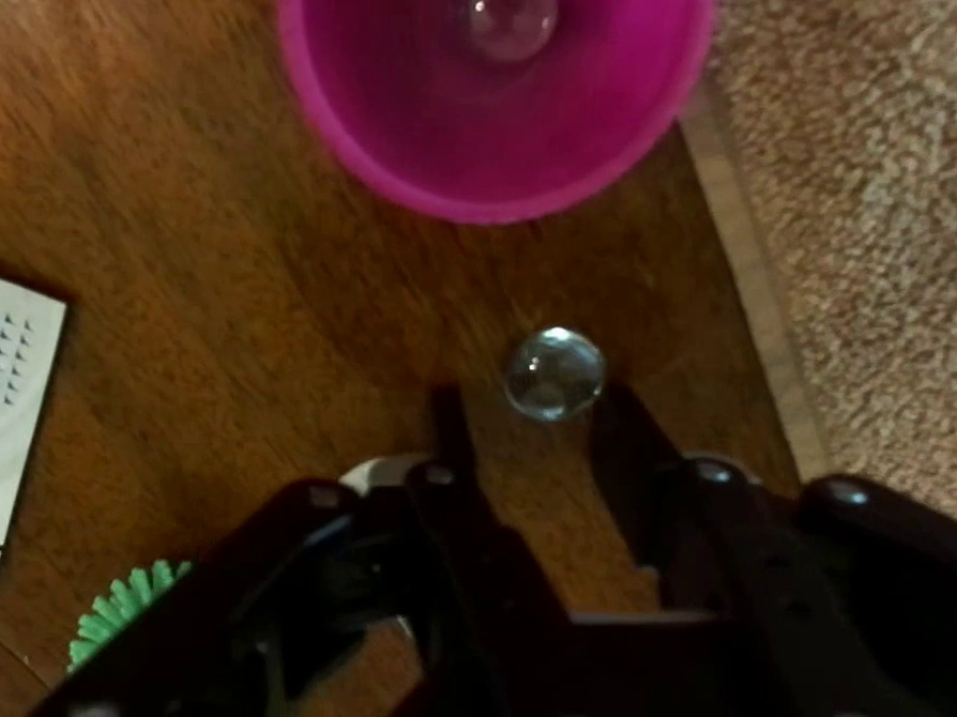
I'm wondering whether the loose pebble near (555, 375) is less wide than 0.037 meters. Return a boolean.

true

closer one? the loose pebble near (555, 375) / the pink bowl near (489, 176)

the pink bowl

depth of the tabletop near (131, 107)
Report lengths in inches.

around 5.6 inches

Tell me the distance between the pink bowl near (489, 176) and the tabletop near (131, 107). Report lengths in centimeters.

around 6.7 centimeters

